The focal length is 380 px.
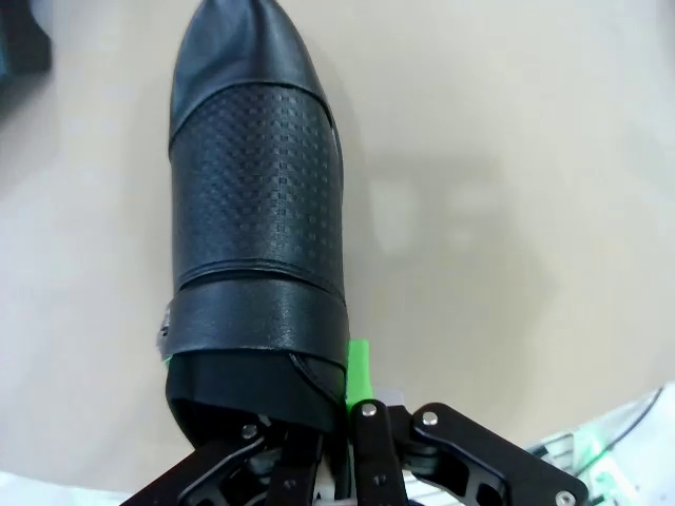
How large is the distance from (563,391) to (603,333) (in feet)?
0.180

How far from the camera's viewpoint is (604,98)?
21.4cm

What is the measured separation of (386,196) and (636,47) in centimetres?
24.5

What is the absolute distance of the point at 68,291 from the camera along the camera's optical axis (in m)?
0.270

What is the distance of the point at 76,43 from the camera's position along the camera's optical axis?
0.767 feet

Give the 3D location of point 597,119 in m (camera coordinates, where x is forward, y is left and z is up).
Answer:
(0.217, -0.184, 0.099)

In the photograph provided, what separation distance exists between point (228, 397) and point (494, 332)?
204mm

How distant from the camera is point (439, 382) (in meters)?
0.257

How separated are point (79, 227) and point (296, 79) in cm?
23.6

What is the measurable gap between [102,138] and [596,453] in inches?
25.20

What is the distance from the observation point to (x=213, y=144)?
0.125m

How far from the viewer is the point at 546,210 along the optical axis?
0.761 feet

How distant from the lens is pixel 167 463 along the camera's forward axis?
289 millimetres

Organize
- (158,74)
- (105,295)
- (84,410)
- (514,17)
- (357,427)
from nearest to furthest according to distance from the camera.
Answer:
(357,427) < (514,17) < (158,74) < (105,295) < (84,410)

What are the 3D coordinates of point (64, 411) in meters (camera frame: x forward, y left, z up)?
(0.292, 0.276, -0.154)

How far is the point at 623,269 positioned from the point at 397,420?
9.47 inches

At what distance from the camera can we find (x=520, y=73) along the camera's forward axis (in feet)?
0.713

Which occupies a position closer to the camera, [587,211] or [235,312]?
[235,312]

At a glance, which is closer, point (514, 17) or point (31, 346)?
point (514, 17)

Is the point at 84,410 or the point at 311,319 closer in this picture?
the point at 311,319

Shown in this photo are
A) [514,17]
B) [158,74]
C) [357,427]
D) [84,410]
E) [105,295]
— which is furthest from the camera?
[84,410]

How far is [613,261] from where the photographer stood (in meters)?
0.233

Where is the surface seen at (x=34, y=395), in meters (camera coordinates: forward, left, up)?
(0.295, 0.324, -0.146)
